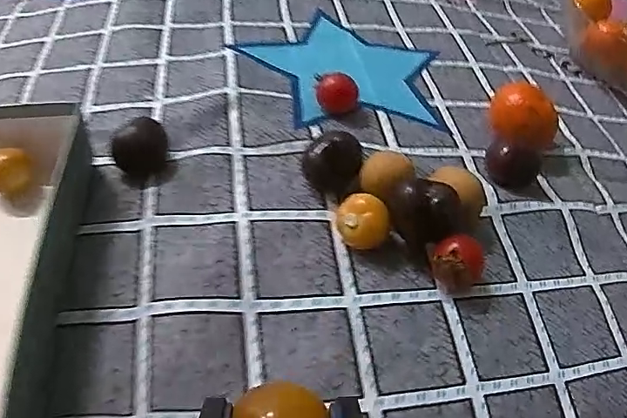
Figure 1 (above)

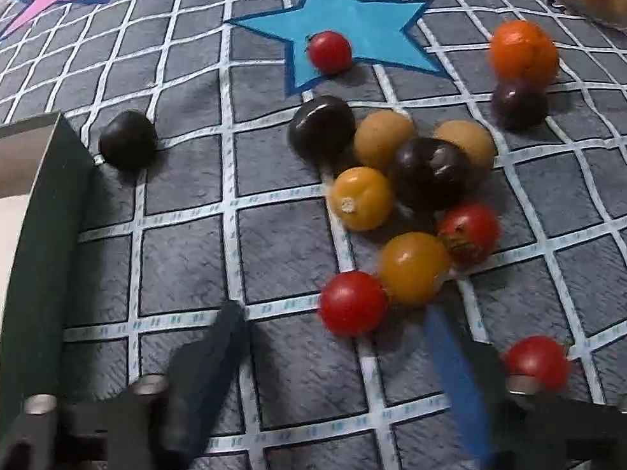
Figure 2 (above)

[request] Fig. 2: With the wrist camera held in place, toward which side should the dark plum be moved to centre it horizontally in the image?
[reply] left
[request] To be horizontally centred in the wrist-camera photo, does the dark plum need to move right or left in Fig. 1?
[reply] right
